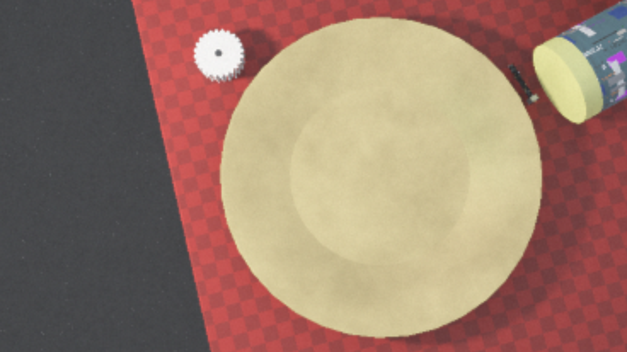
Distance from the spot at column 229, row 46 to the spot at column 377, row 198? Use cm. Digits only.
17
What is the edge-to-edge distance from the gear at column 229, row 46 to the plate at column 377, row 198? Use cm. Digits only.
2
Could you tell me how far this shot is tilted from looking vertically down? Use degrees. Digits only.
6
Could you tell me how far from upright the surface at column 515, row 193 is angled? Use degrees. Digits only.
71
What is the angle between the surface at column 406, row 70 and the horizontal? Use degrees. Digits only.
18
